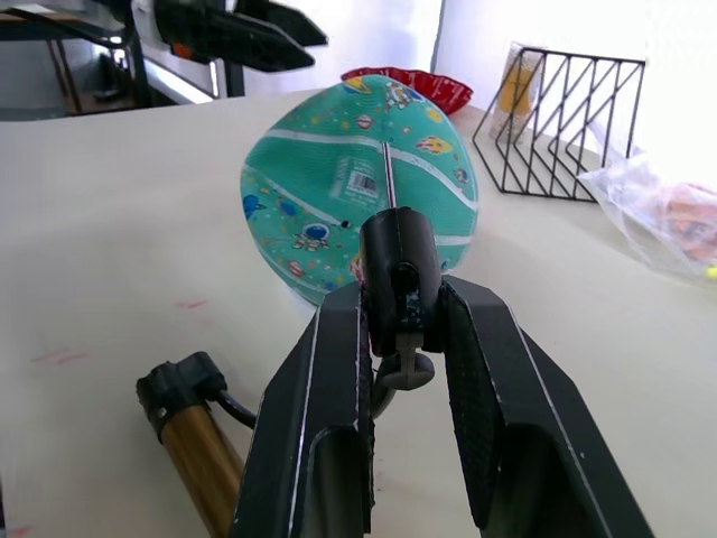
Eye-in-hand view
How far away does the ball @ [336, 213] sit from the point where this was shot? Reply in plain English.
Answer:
The ball @ [336, 213] is at a depth of 11.8 inches.
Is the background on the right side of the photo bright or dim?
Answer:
Very bright, almost washed out
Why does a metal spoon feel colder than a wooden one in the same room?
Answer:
Metal conducts heat away from your hand faster than wood does.
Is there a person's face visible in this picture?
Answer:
No
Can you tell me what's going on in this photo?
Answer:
A black robotic gripper holds a black piece with a thin metal needle pointing toward a deflated-looking teal ball with space-themed drawings, on a pale table with a wire rack and a red dish behind.
